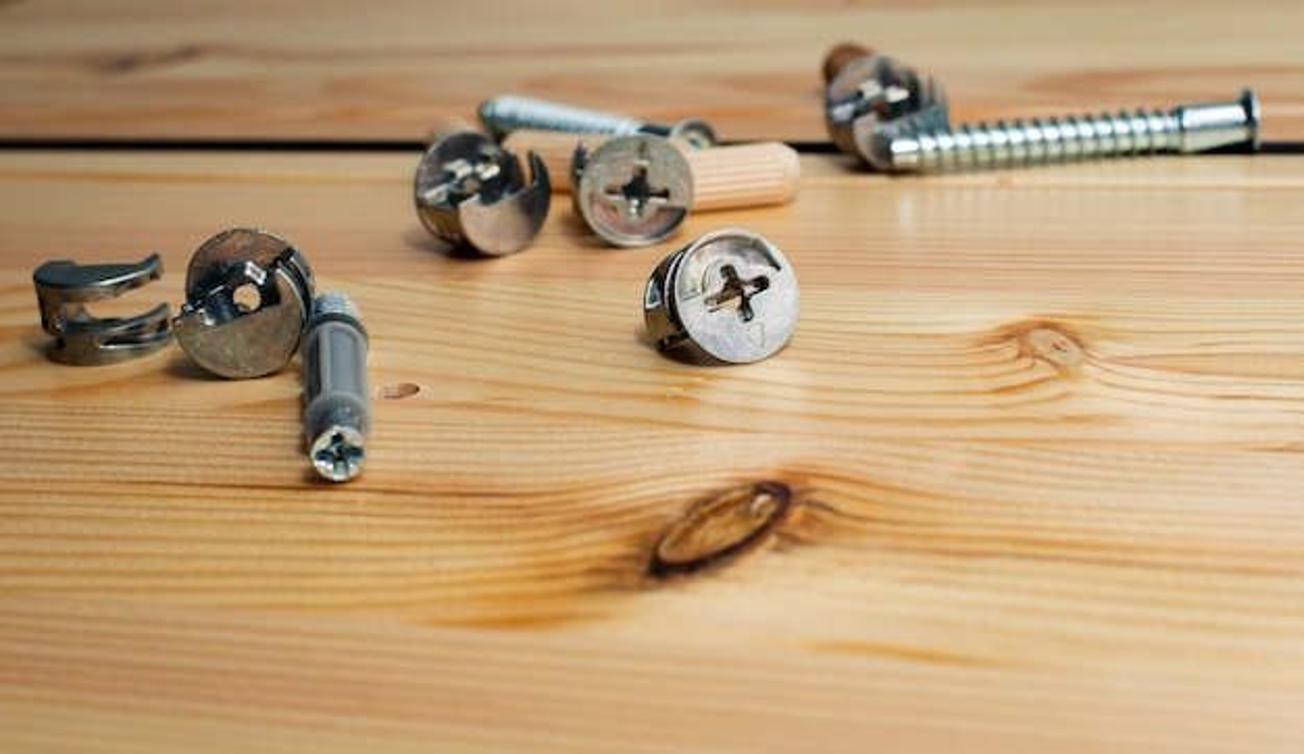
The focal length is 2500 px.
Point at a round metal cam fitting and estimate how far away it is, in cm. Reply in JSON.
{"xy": [723, 298], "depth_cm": 25.5}
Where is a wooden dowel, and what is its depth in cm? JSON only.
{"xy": [707, 167], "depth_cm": 30.1}
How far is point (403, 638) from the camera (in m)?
0.209
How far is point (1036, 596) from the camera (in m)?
0.210
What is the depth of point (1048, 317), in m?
0.261
